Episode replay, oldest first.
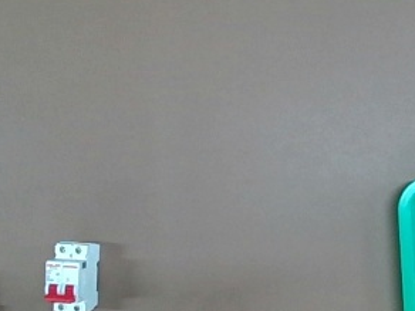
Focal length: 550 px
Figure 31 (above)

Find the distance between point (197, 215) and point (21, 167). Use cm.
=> About 21 cm
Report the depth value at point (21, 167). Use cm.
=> About 69 cm
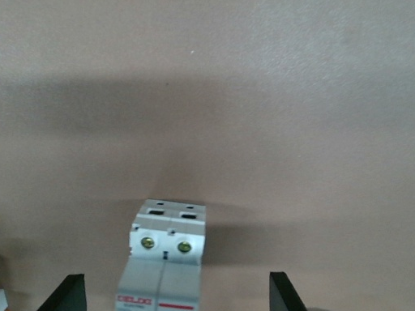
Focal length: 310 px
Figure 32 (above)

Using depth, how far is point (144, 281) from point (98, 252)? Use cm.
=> About 7 cm
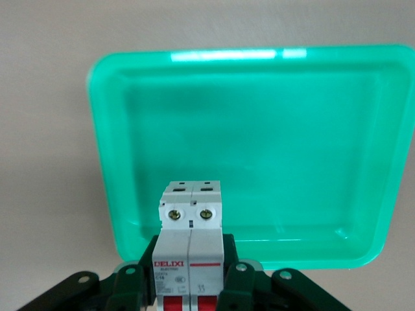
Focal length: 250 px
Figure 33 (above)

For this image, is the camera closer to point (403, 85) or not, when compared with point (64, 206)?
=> Yes
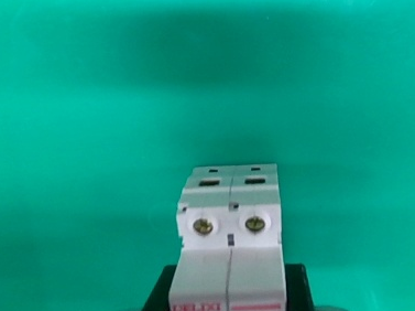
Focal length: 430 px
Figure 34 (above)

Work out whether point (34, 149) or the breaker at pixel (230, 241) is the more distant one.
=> Point (34, 149)
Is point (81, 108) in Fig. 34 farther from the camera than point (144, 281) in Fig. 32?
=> Yes
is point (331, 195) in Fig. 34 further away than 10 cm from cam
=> Yes
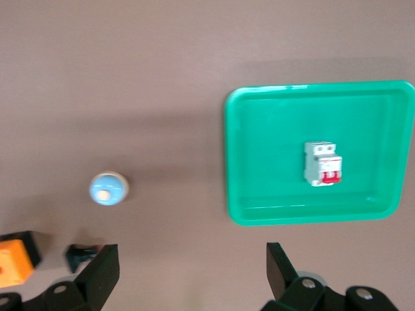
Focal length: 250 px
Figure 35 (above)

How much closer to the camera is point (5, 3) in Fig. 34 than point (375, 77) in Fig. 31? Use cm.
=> 46 cm
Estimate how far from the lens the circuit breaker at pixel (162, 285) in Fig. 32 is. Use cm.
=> About 14 cm
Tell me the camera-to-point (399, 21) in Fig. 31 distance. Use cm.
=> About 64 cm
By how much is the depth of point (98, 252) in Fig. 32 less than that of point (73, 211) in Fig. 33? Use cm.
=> 13 cm
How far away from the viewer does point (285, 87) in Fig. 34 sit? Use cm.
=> About 17 cm
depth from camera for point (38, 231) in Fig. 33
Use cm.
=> About 34 cm
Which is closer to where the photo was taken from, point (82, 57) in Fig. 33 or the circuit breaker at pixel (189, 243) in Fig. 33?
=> The circuit breaker at pixel (189, 243) in Fig. 33
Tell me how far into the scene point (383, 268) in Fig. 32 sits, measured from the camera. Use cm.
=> About 20 cm
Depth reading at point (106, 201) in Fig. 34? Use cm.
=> About 20 cm
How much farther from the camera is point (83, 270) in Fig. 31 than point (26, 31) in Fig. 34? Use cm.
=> 44 cm
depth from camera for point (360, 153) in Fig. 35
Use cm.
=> About 49 cm
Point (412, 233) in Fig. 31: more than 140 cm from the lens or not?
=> No
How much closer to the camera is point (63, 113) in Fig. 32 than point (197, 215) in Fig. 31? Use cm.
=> 47 cm
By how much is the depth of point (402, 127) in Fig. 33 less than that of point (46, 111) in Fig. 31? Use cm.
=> 42 cm
